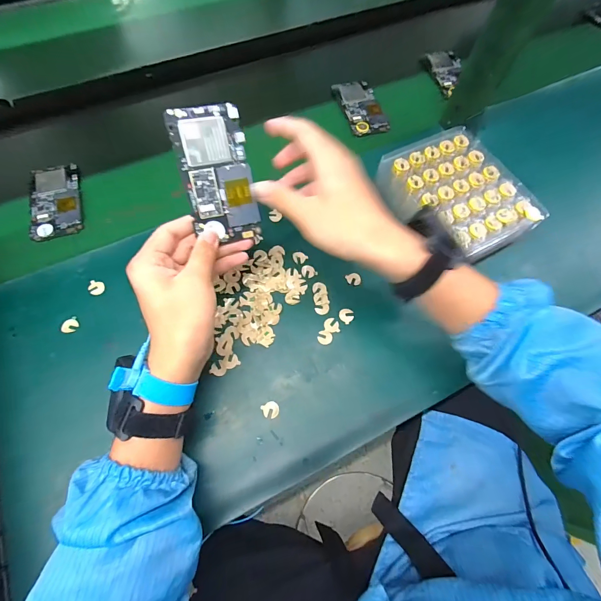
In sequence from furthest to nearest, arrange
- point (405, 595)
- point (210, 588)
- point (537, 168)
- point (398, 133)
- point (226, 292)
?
point (398, 133), point (537, 168), point (210, 588), point (226, 292), point (405, 595)

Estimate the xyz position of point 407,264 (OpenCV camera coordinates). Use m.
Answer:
(0.089, -0.030, 0.272)

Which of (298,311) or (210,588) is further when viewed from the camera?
(210,588)

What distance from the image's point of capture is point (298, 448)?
0.34 m

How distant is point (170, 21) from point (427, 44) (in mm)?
684

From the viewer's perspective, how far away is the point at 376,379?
1.230 feet

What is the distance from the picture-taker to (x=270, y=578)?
47.0cm

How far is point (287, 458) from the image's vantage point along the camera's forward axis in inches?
13.46

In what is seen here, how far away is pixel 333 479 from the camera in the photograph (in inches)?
38.77

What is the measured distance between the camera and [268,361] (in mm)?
379

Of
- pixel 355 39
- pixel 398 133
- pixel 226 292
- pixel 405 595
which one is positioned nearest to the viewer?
pixel 405 595

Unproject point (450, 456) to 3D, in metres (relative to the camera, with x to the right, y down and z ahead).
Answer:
(0.223, 0.233, 0.483)

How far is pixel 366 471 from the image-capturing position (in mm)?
997

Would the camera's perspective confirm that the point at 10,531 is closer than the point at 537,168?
Yes

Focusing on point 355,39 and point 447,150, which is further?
point 355,39

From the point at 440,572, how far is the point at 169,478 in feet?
1.10

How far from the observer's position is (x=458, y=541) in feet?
1.34

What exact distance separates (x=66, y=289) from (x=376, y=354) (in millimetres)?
386

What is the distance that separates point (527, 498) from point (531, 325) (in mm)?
334

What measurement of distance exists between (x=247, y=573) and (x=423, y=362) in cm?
41.0

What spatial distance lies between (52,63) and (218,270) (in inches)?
36.34

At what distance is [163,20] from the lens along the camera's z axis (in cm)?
87.3

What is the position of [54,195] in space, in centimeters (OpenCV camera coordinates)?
(-35.6, -15.2, 47.0)
